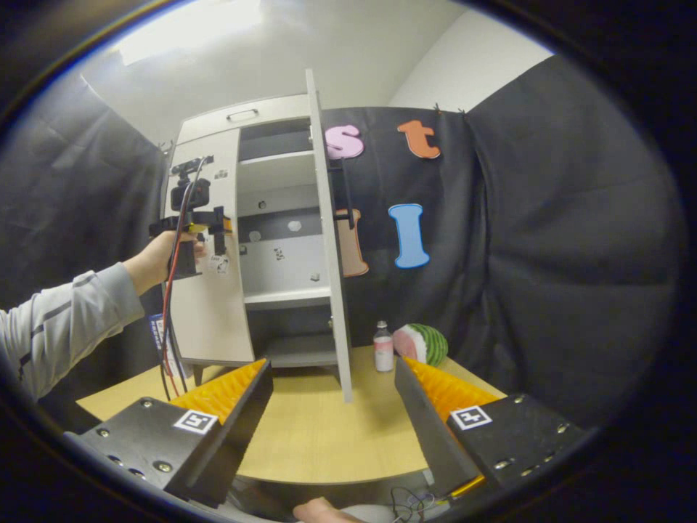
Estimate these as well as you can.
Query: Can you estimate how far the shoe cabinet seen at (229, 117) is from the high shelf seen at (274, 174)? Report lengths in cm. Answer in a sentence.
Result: The real-world distance between the high shelf seen at (274, 174) and the shoe cabinet seen at (229, 117) is approximately 30.6 centimeters.
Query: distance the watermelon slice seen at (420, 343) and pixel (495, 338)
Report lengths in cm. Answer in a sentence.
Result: The real-world distance between the watermelon slice seen at (420, 343) and pixel (495, 338) is approximately 59.6 centimeters.
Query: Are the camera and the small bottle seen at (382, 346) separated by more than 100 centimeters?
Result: no
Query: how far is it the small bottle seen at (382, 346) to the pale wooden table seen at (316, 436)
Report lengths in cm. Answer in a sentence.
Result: As the crow flies, the small bottle seen at (382, 346) to the pale wooden table seen at (316, 436) is 40.0 centimeters.
